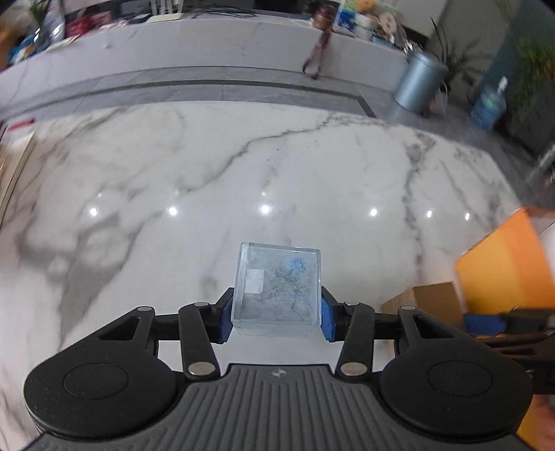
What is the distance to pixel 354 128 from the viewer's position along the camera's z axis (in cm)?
36.0

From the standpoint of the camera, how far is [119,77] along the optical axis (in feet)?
3.597

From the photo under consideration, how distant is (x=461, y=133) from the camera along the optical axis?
1449 millimetres

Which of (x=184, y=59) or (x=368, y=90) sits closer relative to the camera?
(x=184, y=59)

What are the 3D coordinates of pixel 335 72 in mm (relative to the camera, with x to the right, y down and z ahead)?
(357, -986, 1357)

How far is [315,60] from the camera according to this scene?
1.278 m

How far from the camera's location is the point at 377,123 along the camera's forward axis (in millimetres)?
387

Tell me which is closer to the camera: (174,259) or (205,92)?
(174,259)

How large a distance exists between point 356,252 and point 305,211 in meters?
0.064

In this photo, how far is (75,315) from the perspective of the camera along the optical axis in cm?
16.0

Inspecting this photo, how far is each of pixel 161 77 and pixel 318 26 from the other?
92.3cm

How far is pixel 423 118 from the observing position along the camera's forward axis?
137.5cm

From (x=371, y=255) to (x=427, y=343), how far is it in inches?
7.28

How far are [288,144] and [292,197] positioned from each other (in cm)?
8.7

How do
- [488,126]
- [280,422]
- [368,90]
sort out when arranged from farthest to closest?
[488,126] > [368,90] > [280,422]

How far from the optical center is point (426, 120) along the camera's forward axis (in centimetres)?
137.0

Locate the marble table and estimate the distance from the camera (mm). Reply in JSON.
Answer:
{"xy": [243, 180], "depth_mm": 264}

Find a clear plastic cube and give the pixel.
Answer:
(276, 286)

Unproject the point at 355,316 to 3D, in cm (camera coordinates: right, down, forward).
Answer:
(2.9, 3.2, 9.0)
